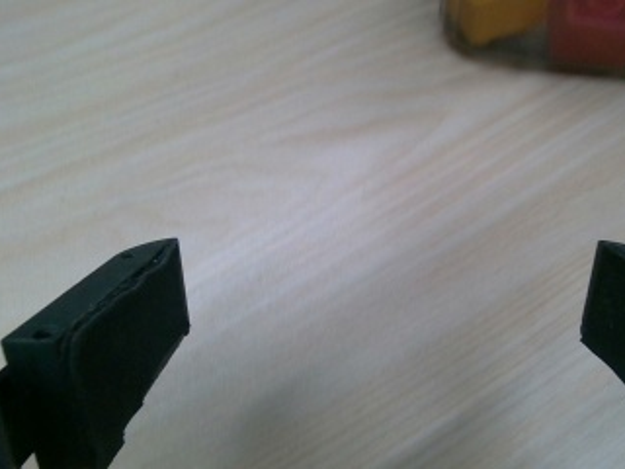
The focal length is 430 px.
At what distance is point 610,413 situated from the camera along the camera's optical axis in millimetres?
109

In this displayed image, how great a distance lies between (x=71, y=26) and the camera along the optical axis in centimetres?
21.8

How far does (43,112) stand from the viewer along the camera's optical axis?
0.187 meters

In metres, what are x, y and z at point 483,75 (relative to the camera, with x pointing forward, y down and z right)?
(0.178, -0.069, 0.074)

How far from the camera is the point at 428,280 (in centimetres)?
13.3

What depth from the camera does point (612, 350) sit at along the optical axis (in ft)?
0.252

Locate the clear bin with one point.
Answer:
(606, 49)

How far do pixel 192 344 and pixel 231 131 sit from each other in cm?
8.6

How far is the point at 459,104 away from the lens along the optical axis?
0.558 ft

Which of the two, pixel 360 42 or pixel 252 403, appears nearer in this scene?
pixel 252 403

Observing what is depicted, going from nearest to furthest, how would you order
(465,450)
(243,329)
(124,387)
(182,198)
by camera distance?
(124,387) < (465,450) < (243,329) < (182,198)

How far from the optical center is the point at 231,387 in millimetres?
123

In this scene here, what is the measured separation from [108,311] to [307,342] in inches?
2.77

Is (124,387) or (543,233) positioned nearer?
(124,387)

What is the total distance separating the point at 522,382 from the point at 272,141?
0.395 feet

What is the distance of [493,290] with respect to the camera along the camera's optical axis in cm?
13.0

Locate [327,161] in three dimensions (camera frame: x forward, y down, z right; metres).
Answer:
(0.161, -0.028, 0.006)
